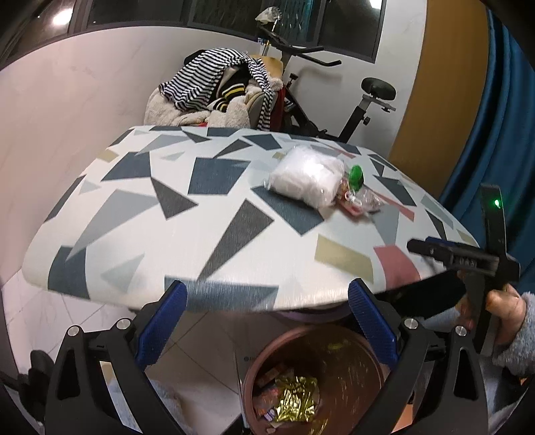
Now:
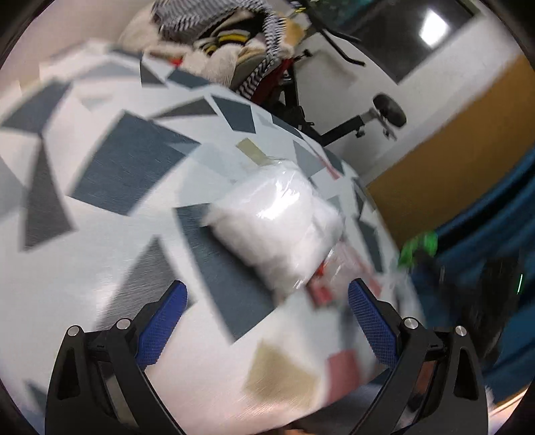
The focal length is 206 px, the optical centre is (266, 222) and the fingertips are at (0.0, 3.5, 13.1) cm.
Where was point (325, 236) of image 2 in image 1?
[331, 169]
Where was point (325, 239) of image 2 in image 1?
[332, 170]
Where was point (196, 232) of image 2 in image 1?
[266, 194]
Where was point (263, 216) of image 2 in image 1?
[294, 169]
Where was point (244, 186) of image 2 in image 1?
[281, 163]
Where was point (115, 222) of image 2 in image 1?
[219, 198]
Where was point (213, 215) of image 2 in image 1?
[271, 180]
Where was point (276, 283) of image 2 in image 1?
[316, 203]
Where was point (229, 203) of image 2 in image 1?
[277, 171]
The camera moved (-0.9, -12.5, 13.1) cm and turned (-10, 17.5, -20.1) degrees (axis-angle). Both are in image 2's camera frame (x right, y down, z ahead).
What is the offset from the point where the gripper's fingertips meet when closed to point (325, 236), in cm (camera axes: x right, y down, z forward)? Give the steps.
Same point in image 1: (331, 169)
Lens distortion: small
Corrected for the turn = (331, 169) rotated by (10, -17.5, 20.1) degrees = (289, 149)
Shift in y = 149 - 236 = -87 px
Pixels from centre = 149 - 222 = -73 px
Depth = (focal length * move down - pixels from centre * move ahead) / shift = (206 * (-12.5) - (-73) * 13.1) / (-87) = (-2575 - (-956.3)) / (-87) = -1618.7 / (-87) = 18.6 cm
Right of the camera ~ 5.5 cm
Down from the camera ~ 1.3 cm
From the fingertips = (right, down, depth) - fingertips = (5.5, 1.3, 18.6) - (0.0, 3.5, 13.1) = (5.5, -2.2, 5.5) cm
Between the fingers? no
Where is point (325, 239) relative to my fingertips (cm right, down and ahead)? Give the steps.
Same point in image 1: (332, 170)
Lens distortion: small
Corrected for the turn = (332, 170) rotated by (10, -17.5, 20.1) degrees = (289, 150)
Shift in y = 150 - 239 = -89 px
Pixels from centre = 150 - 222 = -72 px
Depth = (focal length * move down - pixels from centre * move ahead) / shift = (206 * (-12.5) - (-72) * 13.1) / (-89) = (-2575 - (-943.2)) / (-89) = -1631.8 / (-89) = 18.3 cm
Right of the camera ~ 5.5 cm
Down from the camera ~ 1.5 cm
From the fingertips = (right, down, depth) - fingertips = (5.5, 1.5, 18.3) - (0.0, 3.5, 13.1) = (5.5, -2.0, 5.2) cm
Between the fingers? no
